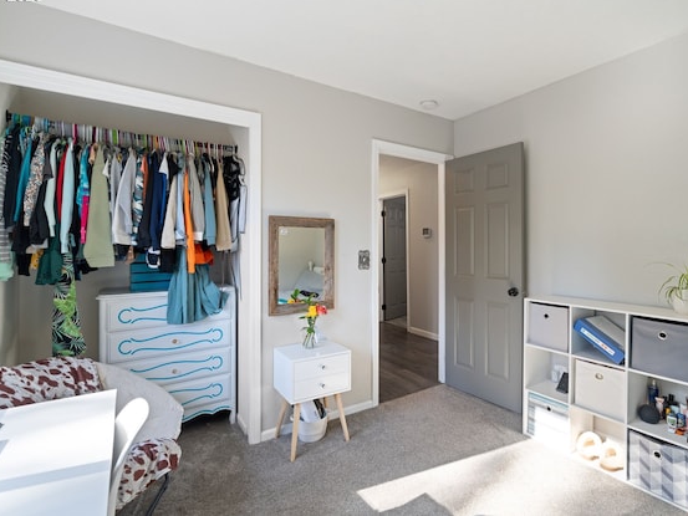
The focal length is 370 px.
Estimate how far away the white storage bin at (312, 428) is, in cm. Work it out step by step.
Edges: (297, 429), (327, 429)
Real size ≈ 19.6 cm
Size in pixels = 327 - 297 = 30 px
Depth = focal length * real size / size in pixels = 370 * 19.6 / 30 = 241.7 cm
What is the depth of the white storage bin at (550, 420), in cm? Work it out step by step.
Edges: (528, 392), (567, 448)
Real size ≈ 45.3 cm
Size in pixels = sqrt((567 - 528)^2 + (448 - 392)^2) = 68 px
Depth = focal length * real size / size in pixels = 370 * 45.3 / 68 = 246.5 cm
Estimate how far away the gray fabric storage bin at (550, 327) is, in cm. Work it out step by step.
Edges: (547, 304), (548, 348)
Real size ≈ 29.6 cm
Size in pixels = sqrt((548 - 547)^2 + (348 - 304)^2) = 44 px
Depth = focal length * real size / size in pixels = 370 * 29.6 / 44 = 248.9 cm
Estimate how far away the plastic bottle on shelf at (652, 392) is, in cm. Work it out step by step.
Edges: (654, 378), (653, 406)
Real size ≈ 17.1 cm
Size in pixels = sqrt((654 - 653)^2 + (406 - 378)^2) = 28 px
Depth = focal length * real size / size in pixels = 370 * 17.1 / 28 = 226.0 cm
